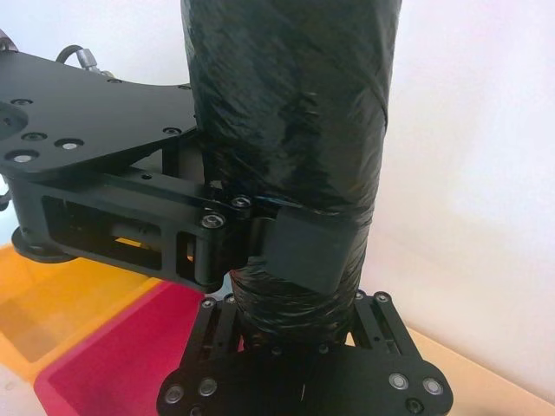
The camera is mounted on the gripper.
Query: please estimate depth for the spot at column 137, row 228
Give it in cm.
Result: Around 8.7 centimetres.
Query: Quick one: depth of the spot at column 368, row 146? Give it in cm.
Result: Around 8.5 centimetres.
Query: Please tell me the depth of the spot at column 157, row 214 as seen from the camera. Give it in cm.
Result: Around 8.0 centimetres.
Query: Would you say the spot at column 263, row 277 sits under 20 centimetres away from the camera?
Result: Yes.
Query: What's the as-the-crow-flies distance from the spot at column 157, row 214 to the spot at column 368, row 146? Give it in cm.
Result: Around 5.4 centimetres.
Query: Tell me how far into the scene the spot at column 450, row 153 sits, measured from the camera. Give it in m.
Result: Around 0.254 metres.
